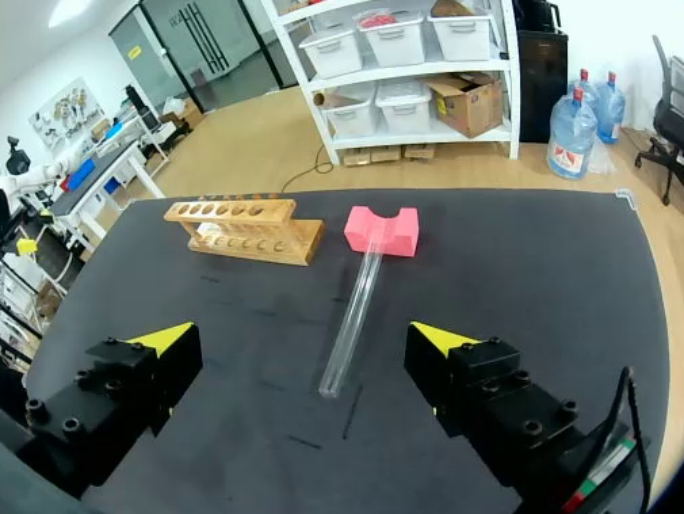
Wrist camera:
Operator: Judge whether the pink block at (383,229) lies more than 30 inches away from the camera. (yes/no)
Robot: no
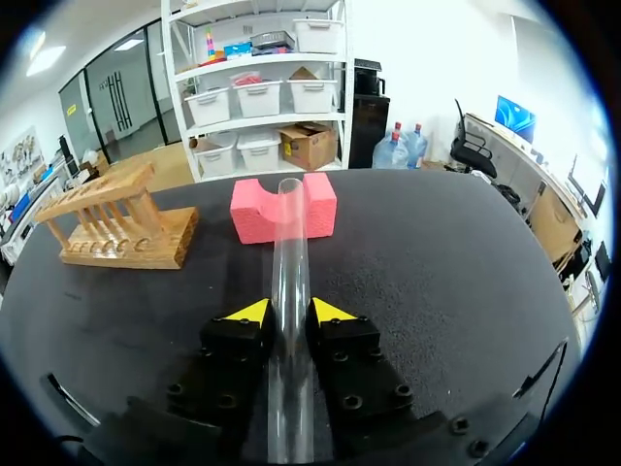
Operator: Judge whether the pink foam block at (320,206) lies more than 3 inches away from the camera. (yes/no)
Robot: yes
